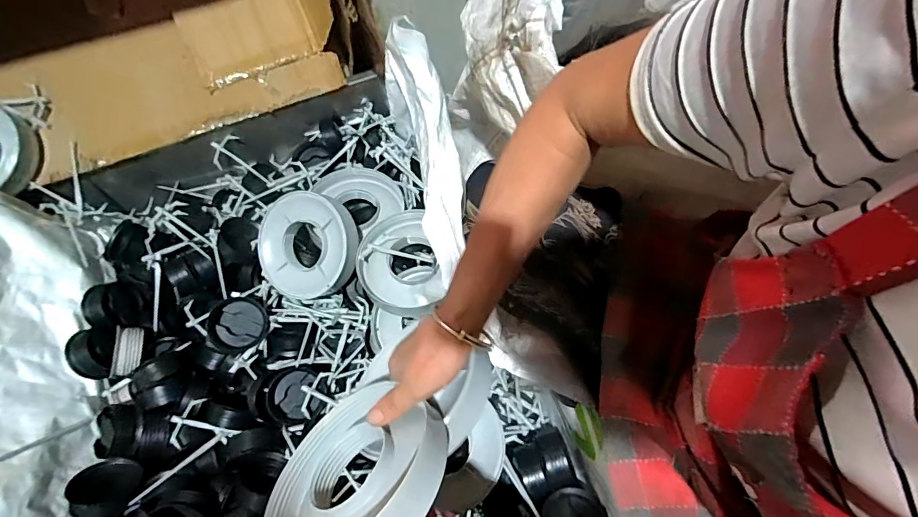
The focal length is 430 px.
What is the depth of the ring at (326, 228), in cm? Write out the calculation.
Edges: (306, 190), (306, 299)
Physical span ≈ 16.3 cm
Span in pixels = 299 - 190 = 109 px
Distance from the camera = focal length · physical span / span in pixels = 430 · 16.3 / 109 = 64.3 cm
